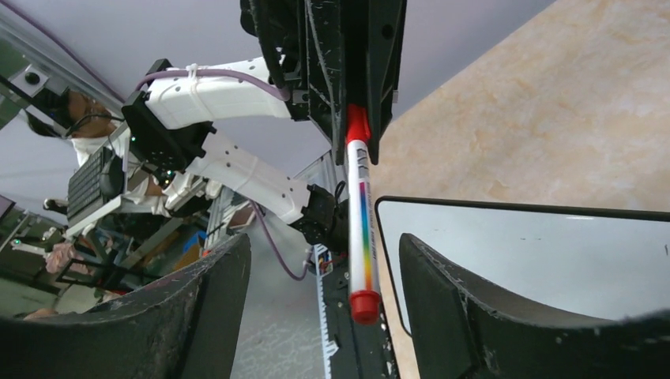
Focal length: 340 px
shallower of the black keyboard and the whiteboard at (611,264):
whiteboard
